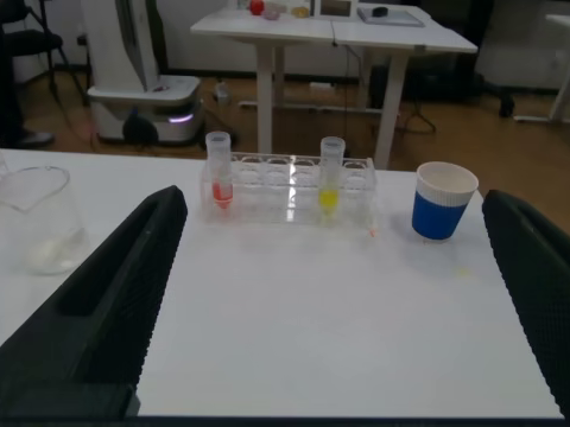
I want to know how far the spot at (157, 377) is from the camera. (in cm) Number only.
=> 36
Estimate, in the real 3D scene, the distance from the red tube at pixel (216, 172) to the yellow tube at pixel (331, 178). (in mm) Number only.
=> 153
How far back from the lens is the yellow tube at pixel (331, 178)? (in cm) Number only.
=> 51
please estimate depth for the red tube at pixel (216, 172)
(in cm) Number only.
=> 52
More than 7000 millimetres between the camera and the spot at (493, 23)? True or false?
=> false
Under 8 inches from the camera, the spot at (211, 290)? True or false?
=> false
